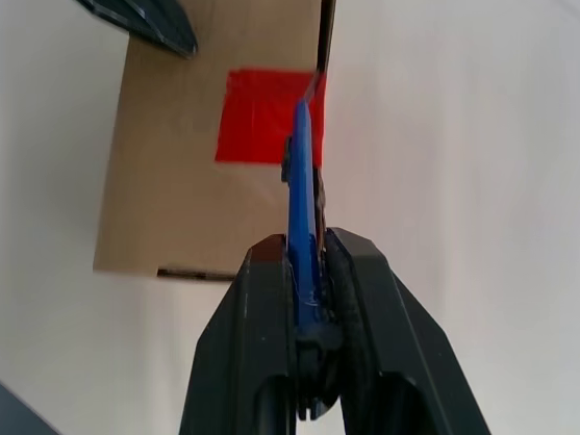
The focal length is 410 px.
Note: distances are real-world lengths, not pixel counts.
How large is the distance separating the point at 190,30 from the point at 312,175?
10.0 cm

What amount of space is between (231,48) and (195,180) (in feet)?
0.200

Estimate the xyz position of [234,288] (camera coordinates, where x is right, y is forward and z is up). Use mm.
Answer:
(-9, 71, -12)

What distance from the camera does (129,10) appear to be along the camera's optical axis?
0.153m

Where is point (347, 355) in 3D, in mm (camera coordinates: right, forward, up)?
(9, 64, -21)

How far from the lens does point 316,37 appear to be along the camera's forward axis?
18.1 cm

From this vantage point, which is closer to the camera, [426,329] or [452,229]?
[426,329]

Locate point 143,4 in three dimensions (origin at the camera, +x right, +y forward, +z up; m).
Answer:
(-0.056, 0.154, 0.082)

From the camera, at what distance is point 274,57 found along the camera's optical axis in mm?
179

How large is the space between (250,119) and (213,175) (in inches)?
1.10

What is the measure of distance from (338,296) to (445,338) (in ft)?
0.060

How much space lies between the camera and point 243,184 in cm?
17.3

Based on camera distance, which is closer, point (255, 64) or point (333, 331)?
point (333, 331)

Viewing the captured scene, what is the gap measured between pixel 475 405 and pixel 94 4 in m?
0.172

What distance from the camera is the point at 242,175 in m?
0.173

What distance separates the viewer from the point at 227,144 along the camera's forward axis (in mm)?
170

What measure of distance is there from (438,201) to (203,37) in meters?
0.159

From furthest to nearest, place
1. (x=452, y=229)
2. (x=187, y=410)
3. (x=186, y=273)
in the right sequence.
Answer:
1. (x=452, y=229)
2. (x=186, y=273)
3. (x=187, y=410)

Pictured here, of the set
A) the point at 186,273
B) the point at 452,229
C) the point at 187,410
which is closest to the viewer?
the point at 187,410

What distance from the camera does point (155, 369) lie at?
22.7 cm

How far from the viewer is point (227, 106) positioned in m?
0.172

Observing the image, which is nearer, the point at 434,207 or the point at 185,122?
the point at 185,122

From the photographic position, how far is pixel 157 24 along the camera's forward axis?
159mm
